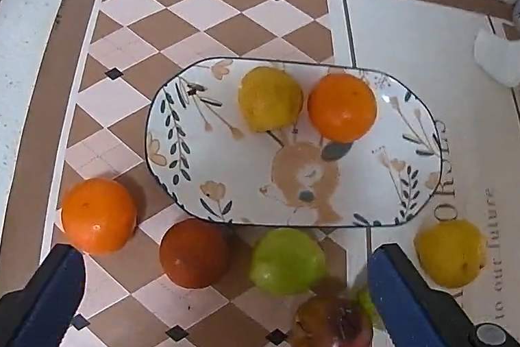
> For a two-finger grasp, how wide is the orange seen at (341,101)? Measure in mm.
62 millimetres
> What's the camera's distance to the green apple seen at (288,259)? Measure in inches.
That's 12.0 inches.
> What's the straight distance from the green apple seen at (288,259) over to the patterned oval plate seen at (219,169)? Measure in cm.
approx 10.7 centimetres
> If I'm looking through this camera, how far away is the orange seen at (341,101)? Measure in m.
Its depth is about 0.355 metres.
